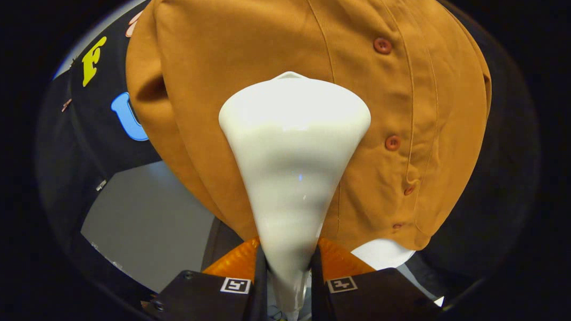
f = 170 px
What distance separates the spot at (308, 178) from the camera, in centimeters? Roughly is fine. I'd estimate 10 centimeters.
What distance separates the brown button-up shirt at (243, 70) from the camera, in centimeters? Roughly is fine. I'd estimate 11 centimeters.
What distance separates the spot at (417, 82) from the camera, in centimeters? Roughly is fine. I'd estimate 10 centimeters.
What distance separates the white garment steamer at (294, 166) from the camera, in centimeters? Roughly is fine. I'd estimate 10 centimeters.
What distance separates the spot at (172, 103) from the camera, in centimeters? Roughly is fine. I'd estimate 11 centimeters.
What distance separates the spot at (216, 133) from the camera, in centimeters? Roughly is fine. I'd estimate 13 centimeters.
